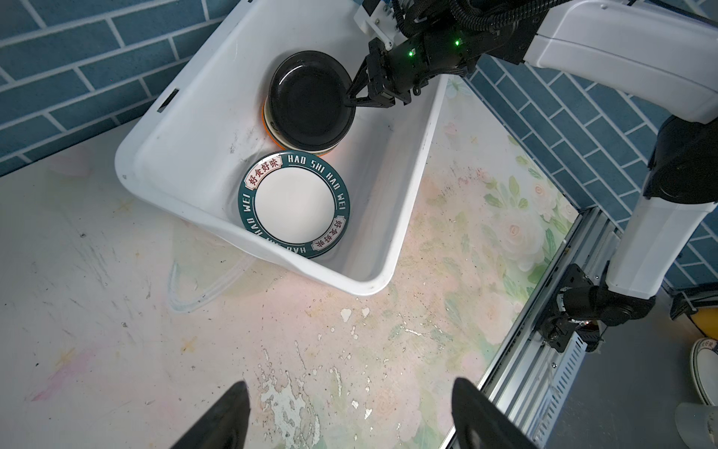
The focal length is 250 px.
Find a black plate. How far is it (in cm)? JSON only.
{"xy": [312, 119], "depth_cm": 43.9}
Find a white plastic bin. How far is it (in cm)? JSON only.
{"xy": [188, 152], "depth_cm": 32.2}
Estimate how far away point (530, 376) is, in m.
0.482
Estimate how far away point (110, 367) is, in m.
0.321
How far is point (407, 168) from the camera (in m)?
0.377
